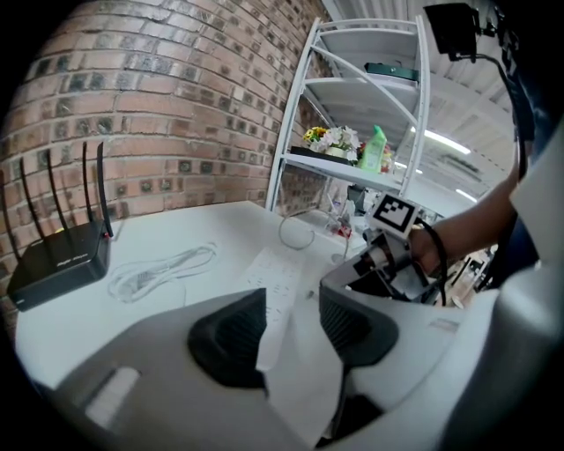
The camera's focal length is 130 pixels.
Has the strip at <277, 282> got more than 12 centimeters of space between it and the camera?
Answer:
yes
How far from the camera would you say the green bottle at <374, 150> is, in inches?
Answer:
18.2 inches, roughly.
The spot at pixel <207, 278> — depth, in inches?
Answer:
Maybe 7.9 inches.
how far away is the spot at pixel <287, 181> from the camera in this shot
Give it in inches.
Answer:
Roughly 33.1 inches.
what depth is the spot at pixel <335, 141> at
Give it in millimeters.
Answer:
I'd say 519 millimeters.
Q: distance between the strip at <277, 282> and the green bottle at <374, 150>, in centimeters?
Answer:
Around 62.6 centimeters.
